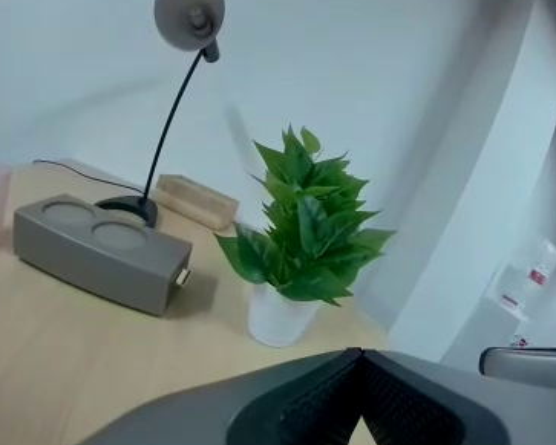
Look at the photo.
Point (219,80) lies at roughly 69.6 cm from the camera.
Point (155,367) sits 21.1 cm from the camera.
Along the camera's viewing axis, point (291,68) is 70.4 cm out.
Point (291,68) and point (183,129) sit about 38.8 cm from each other.
The direct distance between point (155,367) and point (219,80) works out to 75.6 cm.
